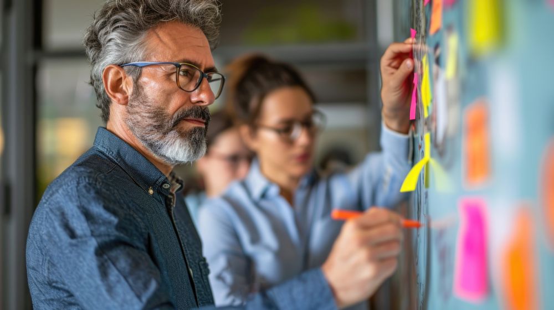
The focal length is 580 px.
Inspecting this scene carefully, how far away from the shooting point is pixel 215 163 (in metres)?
2.12

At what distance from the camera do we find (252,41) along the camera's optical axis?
244 centimetres

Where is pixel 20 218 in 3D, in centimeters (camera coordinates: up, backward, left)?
(-26, -237, 104)

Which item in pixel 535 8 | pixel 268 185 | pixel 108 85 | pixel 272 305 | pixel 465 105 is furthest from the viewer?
pixel 268 185

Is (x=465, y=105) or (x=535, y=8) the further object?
(x=465, y=105)

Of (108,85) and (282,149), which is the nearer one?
(108,85)

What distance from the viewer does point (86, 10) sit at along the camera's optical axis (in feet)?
8.40

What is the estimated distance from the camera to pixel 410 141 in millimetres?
1035

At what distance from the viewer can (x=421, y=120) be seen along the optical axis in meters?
0.84

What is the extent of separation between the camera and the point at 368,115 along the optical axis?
242cm

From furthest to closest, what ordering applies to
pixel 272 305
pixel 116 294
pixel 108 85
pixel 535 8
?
pixel 272 305, pixel 108 85, pixel 116 294, pixel 535 8

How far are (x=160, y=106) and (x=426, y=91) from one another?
0.41m

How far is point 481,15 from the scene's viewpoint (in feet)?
1.54

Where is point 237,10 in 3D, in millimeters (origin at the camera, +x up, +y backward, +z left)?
(619, -2500, 169)

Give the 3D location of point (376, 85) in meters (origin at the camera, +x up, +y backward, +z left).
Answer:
(0.27, -2.31, -0.39)

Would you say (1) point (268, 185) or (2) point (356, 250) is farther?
(1) point (268, 185)

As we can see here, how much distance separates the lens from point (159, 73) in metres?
0.92

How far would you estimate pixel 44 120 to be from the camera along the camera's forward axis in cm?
253

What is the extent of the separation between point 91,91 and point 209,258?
4.93ft

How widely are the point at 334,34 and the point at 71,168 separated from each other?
5.92 ft

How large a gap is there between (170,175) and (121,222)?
341 mm

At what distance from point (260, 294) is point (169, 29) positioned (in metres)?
0.53

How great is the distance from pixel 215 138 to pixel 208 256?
773mm
